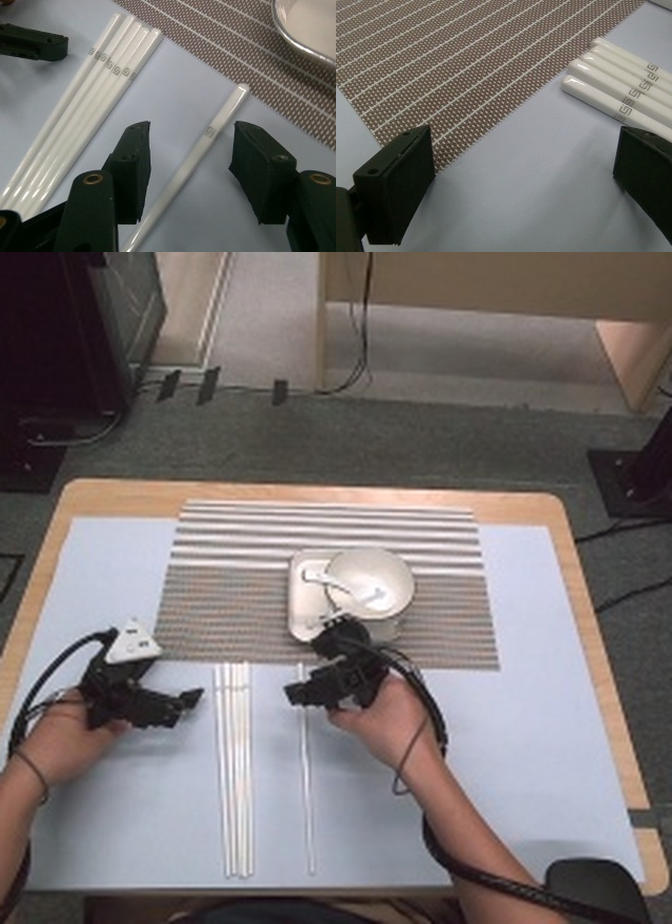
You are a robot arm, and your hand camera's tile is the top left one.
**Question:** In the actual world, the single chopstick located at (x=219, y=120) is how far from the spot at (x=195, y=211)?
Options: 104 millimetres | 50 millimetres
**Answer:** 50 millimetres

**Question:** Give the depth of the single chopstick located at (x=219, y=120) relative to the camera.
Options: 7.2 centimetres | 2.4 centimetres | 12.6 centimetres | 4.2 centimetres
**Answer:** 12.6 centimetres

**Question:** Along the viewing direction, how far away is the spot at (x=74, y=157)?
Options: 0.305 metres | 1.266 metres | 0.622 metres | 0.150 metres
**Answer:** 0.150 metres

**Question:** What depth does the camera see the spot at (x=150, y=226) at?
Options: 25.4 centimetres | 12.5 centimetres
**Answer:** 12.5 centimetres

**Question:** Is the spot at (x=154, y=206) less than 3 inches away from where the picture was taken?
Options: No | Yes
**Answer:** No

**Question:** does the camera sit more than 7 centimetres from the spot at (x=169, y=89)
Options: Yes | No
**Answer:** Yes

